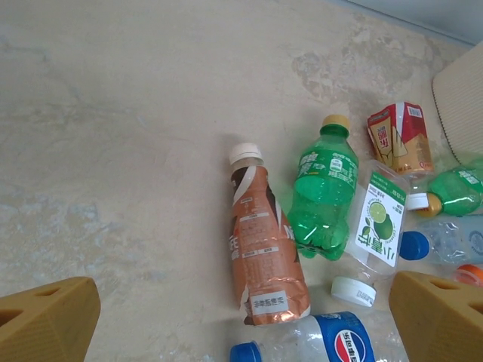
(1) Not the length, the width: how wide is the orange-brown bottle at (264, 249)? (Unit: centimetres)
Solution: 5.4
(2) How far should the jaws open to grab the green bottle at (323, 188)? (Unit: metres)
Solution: 0.060
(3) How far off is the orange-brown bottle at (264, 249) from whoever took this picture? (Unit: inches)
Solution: 9.3
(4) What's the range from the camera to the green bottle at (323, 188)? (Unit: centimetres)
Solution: 28.2
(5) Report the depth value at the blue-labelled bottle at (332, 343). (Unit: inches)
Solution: 9.4
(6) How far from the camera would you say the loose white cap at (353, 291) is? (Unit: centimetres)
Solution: 27.6
